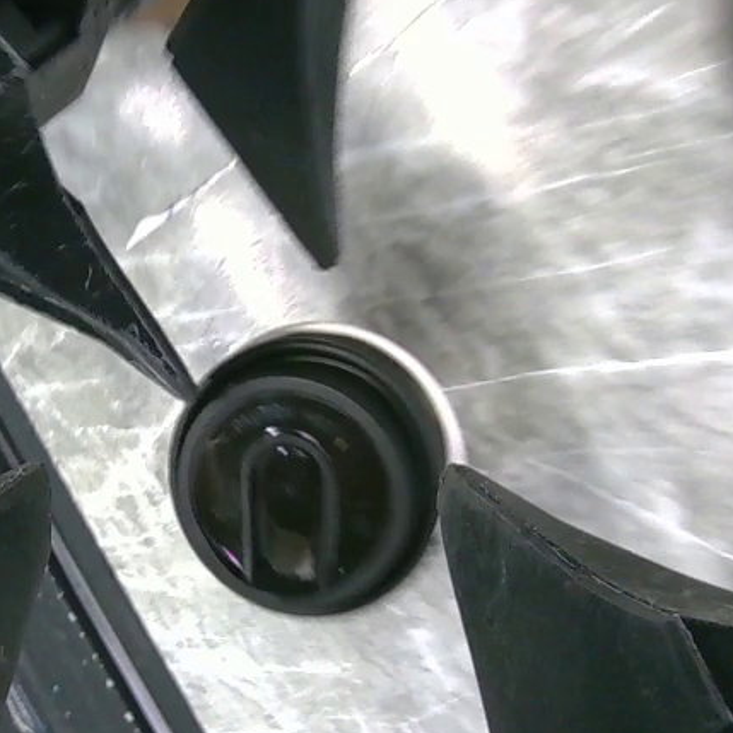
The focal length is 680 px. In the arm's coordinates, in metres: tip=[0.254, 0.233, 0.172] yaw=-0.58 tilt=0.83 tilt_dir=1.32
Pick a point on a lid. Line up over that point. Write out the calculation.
Lid: pixel (308, 469)
Spot straight below the gripper: (304, 445)
Gap right in the picture ≈ 0.001 m
Gap up in the picture ≈ -0.007 m
Picture right, in the arm's axes = (cos(yaw), sin(yaw)) = (cos(-0.58), sin(-0.58)) = (0.836, -0.548)
Picture up, in the arm's axes = (-sin(yaw), cos(yaw)) = (0.548, 0.836)
Move = gap right · picture right + gap up · picture up = 0.001 · (0.836, -0.548) + (-0.007) · (0.548, 0.836) = (-0.003, -0.006) m
Goal = tip + move = (0.254, 0.233) + (-0.003, -0.006) = (0.251, 0.227) m
Length of the move = √((-0.003)² + (-0.006)²) = 0.007 m
Lined up before moving (within 0.02 m)? 0.007 < 0.02, so yes
